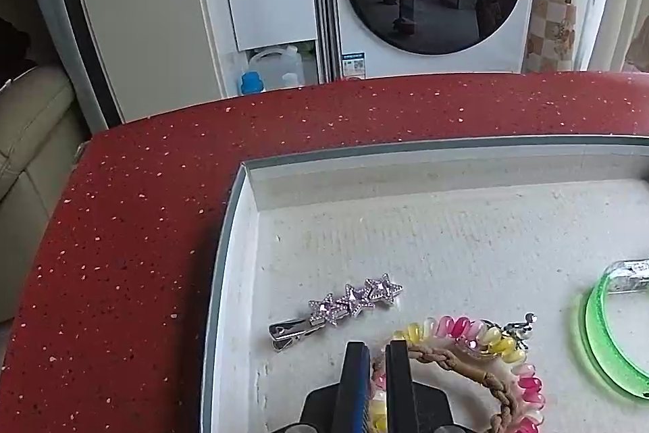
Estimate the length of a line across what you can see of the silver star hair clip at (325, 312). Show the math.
True size ≈ 6.2 cm
Edge pixels: (270, 335), (395, 283)
Size in the image = √((395 − 270)² + (335 − 283)²) = 135 px
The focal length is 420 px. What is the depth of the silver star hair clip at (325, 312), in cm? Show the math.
Distance = focal length × true size / size in the image = 420 × 6.2 / 135 = 19.3 cm
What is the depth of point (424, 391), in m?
0.10
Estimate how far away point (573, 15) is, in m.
1.10
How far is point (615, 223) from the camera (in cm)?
22.3
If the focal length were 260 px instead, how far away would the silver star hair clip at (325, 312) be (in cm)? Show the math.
Distance = focal length × true size / size in the image = 260 × 6.2 / 135 = 11.9 cm
